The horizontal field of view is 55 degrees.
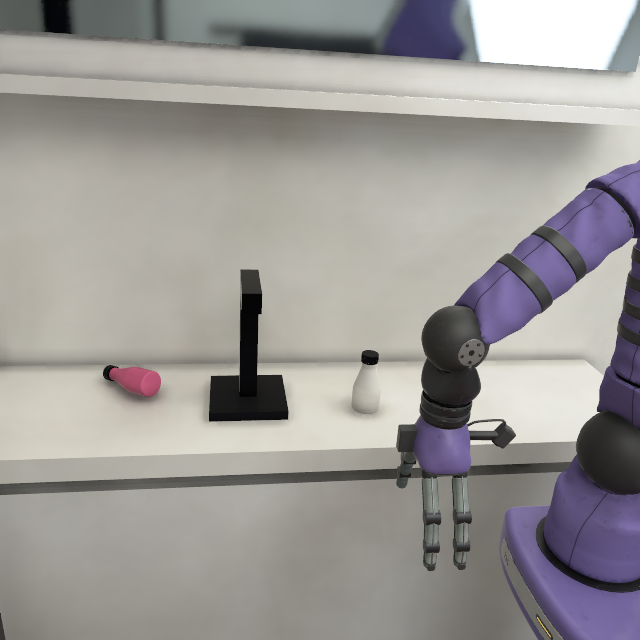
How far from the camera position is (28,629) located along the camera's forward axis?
4.129 ft

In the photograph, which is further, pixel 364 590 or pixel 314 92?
pixel 364 590

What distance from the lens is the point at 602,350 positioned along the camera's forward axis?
161.5 cm

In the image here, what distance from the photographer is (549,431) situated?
1.274 metres

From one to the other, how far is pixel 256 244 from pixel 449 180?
45.8 centimetres

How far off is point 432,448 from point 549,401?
0.788 meters

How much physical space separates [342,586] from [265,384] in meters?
0.471

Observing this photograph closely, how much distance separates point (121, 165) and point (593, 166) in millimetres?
1054

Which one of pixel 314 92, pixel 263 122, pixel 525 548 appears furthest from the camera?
pixel 263 122

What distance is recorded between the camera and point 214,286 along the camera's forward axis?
4.583 ft

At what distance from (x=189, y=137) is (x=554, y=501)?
0.962 metres

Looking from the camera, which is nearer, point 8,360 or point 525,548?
point 525,548

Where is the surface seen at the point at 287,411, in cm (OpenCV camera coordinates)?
(-6.6, 18.7, 125.0)

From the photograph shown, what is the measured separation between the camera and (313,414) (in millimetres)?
1282

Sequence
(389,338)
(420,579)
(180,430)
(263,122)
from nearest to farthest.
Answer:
(180,430) → (263,122) → (420,579) → (389,338)

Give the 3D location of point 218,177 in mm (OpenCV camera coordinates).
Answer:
(-216, -304, 1305)

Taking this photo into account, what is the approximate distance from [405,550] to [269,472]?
38.1cm

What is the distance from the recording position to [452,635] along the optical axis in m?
1.445

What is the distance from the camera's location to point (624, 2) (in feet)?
3.771

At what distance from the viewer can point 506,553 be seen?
931 millimetres

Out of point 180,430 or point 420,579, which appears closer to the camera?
point 180,430

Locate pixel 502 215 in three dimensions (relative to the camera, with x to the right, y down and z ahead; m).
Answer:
(0.426, -0.244, 1.429)

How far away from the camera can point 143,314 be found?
1.399 metres
